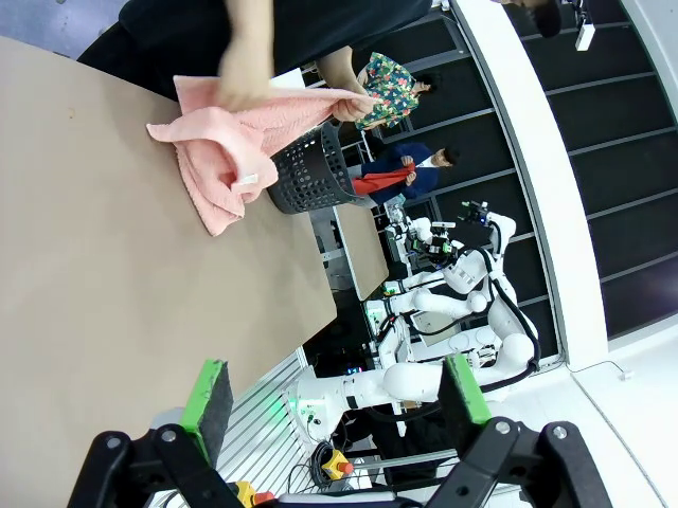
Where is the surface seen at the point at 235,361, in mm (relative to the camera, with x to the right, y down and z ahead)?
(-190, 189, 686)

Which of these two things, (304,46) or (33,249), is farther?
(304,46)

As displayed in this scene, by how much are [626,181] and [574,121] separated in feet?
3.373

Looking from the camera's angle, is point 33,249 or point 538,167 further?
point 538,167

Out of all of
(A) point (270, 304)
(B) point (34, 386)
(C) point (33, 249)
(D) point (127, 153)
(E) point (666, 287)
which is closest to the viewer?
(B) point (34, 386)

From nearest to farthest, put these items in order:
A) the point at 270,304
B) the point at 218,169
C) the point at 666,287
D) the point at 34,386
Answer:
1. the point at 34,386
2. the point at 218,169
3. the point at 270,304
4. the point at 666,287

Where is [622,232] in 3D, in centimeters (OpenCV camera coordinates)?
(361.3, -35.6, 393.2)

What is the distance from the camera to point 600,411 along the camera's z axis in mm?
3040

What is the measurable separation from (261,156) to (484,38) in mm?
4728

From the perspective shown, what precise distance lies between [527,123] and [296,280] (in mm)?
4268

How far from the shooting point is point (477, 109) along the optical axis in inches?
177.18

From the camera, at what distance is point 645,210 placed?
3.794 meters

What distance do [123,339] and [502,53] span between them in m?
5.098

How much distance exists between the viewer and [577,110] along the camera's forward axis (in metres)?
3.891

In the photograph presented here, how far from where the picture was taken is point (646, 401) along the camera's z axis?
2718 millimetres

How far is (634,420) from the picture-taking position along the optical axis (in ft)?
8.483

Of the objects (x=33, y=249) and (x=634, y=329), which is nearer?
(x=33, y=249)

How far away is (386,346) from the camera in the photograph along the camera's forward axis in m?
2.323

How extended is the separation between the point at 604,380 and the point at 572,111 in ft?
10.712

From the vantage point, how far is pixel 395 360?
8.015ft

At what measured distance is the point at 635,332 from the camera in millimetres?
3942

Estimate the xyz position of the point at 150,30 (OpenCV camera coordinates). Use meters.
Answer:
(-0.381, -0.471, 0.623)

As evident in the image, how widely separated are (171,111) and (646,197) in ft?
17.485
